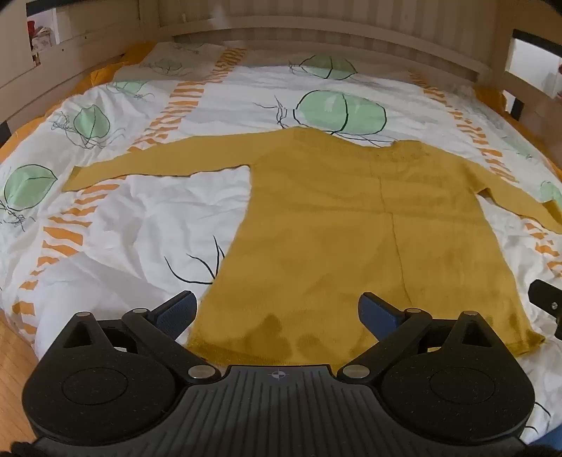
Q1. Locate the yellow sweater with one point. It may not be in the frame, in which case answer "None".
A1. (351, 225)

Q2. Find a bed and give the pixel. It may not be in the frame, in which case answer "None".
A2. (148, 218)

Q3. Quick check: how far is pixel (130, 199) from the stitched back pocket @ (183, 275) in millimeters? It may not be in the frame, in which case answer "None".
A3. None

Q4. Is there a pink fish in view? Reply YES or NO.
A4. NO

